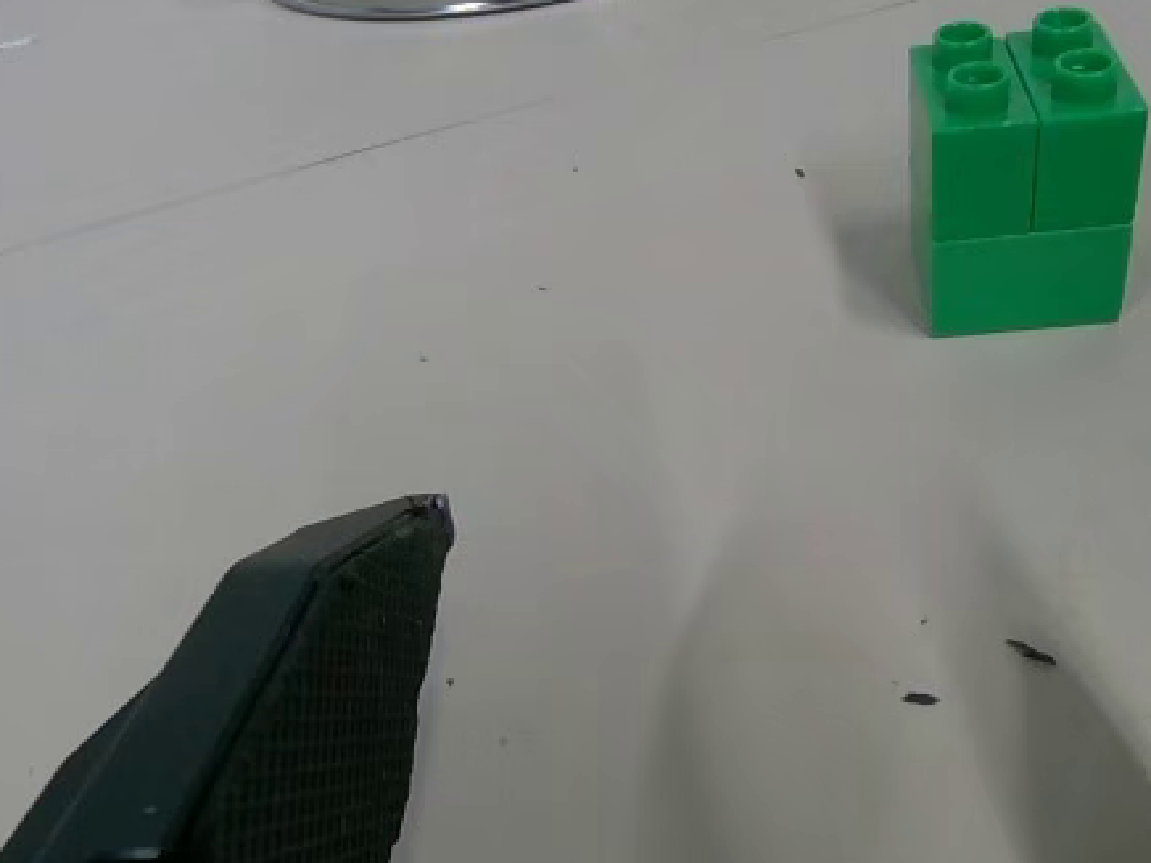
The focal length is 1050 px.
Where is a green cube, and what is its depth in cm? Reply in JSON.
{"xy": [1094, 112], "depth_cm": 15.2}
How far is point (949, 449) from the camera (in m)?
0.157
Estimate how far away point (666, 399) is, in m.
0.174
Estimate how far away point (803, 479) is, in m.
0.157
